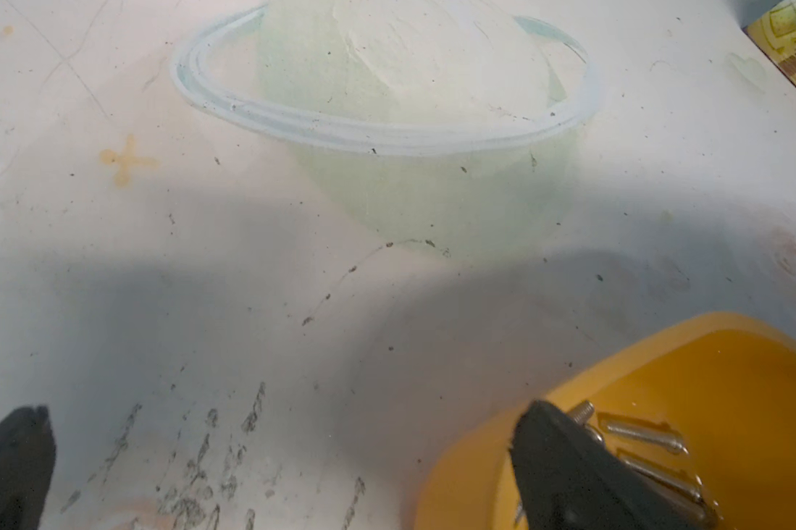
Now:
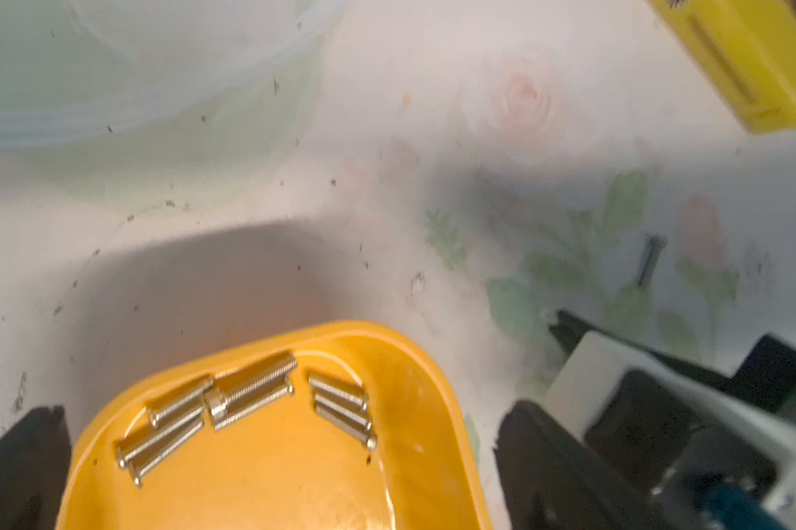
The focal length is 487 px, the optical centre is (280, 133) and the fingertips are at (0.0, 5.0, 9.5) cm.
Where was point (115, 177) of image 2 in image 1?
[376, 198]
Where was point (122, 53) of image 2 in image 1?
[390, 88]
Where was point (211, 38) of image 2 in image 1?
[471, 99]
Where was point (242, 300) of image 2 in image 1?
[507, 380]
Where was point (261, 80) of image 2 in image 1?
[519, 151]
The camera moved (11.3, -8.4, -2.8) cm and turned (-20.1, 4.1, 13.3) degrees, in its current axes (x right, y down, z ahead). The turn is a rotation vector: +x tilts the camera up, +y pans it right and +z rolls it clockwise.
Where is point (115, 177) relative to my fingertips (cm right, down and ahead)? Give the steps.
Same point in image 1: (376, 198)
Lens distortion: small
Without the rotation = (376, 198) rotated by (20.1, -4.1, -13.3) degrees = (334, 6)
Shift in x = 334 − 115 = 219 px
Pixels from centre = 334 − 280 = 54 px
Depth = (focal length × move right − pixels from centre × move ahead) ÷ shift = (487 × 11.3 − 54 × (-2.8)) ÷ 219 = (5503.1 − (-151.2)) ÷ 219 = 5654.3 ÷ 219 = 25.8 cm
Right of the camera ≈ -8.7 cm
Down from the camera ≈ 2.1 cm
Offset = (right, down, depth) − fingertips = (-8.7, 2.1, 25.8) − (0.0, 5.0, 9.5) = (-8.7, -2.9, 16.3) cm
Is that point where the fingertips would close? no
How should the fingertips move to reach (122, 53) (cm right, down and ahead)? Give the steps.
Same point in image 1: (390, 88)
Lens distortion: small
Without the rotation = (390, 88) rotated by (20.1, -4.1, -13.3) degrees = (328, -118)
Shift in x = 328 − 122 = 206 px
Pixels from centre = 328 − 280 = 48 px
Depth = (focal length × move right − pixels from centre × move ahead) ÷ shift = (487 × 11.3 − 48 × (-2.8)) ÷ 206 = (5503.1 − (-134.4)) ÷ 206 = 5637.5 ÷ 206 = 27.4 cm
Right of the camera ≈ -8.9 cm
Down from the camera ≈ -4.2 cm
Offset = (right, down, depth) − fingertips = (-8.9, -4.2, 27.4) − (0.0, 5.0, 9.5) = (-8.9, -9.2, 17.9) cm
Is that point where the fingertips would close? no
